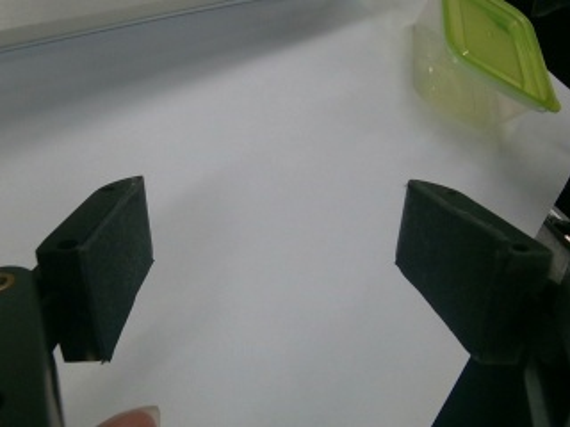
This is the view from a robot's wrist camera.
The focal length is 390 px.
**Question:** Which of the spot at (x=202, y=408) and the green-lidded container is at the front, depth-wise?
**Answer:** The spot at (x=202, y=408).

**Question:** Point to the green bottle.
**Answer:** No green bottle visible.

